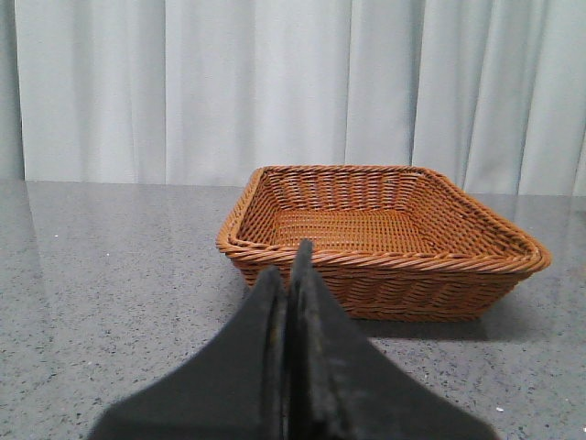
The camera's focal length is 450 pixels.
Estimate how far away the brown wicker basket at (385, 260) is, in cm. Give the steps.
Physical size ≈ 24.0 cm
Opposite edges: (218, 234), (547, 250)
Size in pixels = √((547 - 218)² + (250 - 234)²) = 329 px
Distance = focal length × physical size / size in pixels = 450 × 24.0 / 329 = 32.8 cm
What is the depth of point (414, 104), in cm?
76.3
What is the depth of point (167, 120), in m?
0.777
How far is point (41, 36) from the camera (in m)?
0.744
